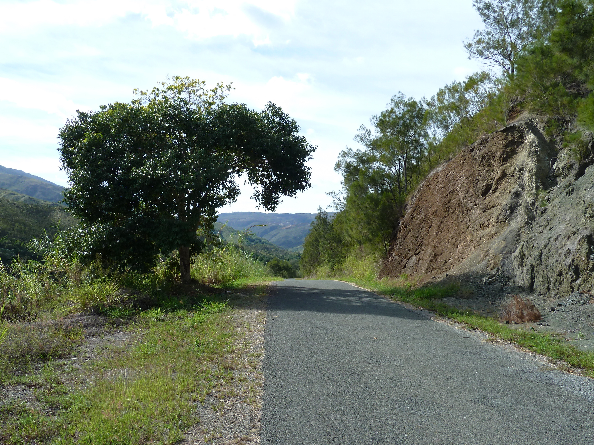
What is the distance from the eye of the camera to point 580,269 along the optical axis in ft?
25.9

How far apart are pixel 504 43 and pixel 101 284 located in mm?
20028

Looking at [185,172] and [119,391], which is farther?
[185,172]

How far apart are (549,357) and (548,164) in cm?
845

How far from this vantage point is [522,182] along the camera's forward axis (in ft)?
42.2

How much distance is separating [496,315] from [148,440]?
24.6ft

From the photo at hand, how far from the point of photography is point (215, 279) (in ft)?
48.9

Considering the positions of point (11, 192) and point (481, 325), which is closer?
point (481, 325)

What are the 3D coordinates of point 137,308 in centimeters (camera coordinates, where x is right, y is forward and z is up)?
(-347, 878, -188)

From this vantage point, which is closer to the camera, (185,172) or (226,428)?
(226,428)

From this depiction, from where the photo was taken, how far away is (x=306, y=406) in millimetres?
3791

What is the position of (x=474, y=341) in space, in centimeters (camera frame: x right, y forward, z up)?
(281, 644, -189)

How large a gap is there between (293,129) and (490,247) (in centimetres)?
713

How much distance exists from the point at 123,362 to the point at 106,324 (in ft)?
8.50

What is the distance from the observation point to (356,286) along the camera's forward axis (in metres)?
18.4

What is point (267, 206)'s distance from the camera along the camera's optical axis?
14.5 meters

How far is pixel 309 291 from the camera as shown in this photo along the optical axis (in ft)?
46.1

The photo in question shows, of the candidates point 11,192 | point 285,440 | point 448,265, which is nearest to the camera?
point 285,440

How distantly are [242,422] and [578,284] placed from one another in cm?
730

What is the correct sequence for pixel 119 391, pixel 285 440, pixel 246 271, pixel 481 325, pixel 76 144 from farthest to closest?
pixel 246 271
pixel 76 144
pixel 481 325
pixel 119 391
pixel 285 440

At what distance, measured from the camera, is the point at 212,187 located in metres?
11.4

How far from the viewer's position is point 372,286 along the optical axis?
18.0 meters

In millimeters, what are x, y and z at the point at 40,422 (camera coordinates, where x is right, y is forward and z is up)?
(-2115, 3326, -1647)
